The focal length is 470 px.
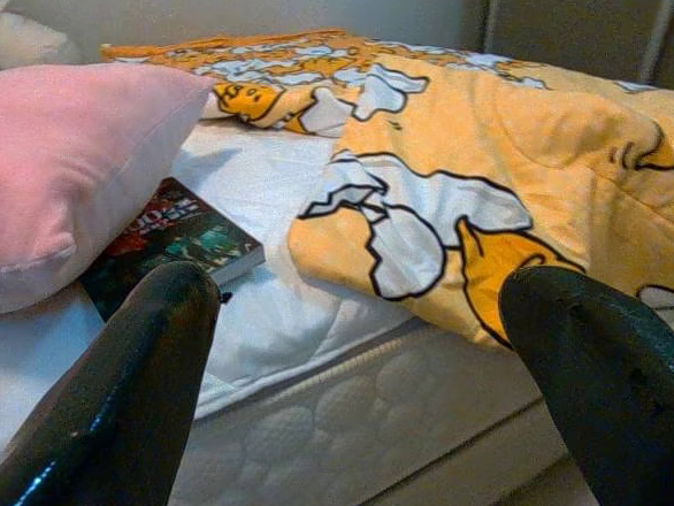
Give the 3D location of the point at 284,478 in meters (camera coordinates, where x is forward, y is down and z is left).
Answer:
(0.446, 0.213, 0.050)

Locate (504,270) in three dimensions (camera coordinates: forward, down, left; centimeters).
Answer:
(47.5, 1.8, -16.7)

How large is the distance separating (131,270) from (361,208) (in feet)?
0.730

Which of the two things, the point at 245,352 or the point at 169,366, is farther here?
the point at 245,352

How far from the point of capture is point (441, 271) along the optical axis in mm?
453

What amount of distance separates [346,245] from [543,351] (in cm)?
34.7

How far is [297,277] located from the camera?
433 millimetres

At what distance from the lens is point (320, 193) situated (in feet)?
1.581

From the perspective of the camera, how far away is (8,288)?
0.929 ft

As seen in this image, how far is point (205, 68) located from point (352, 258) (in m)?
0.891

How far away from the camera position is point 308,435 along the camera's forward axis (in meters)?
0.442

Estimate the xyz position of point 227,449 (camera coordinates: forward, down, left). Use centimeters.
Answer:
(39.9, 16.6, 9.3)

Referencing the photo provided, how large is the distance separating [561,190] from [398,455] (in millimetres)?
348

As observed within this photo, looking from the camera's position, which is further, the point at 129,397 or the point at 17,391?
the point at 17,391

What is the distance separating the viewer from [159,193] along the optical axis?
1.675 ft

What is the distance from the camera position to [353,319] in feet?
1.430

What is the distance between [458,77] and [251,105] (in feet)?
1.003

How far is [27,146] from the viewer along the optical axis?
308 millimetres

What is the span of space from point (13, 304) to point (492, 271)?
407mm

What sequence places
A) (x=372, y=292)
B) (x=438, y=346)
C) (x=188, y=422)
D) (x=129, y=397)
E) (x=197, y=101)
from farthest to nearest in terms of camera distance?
(x=197, y=101) > (x=438, y=346) > (x=372, y=292) > (x=188, y=422) > (x=129, y=397)

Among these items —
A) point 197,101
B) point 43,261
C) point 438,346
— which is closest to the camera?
point 43,261

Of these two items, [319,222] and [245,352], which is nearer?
[245,352]

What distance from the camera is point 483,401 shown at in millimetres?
583
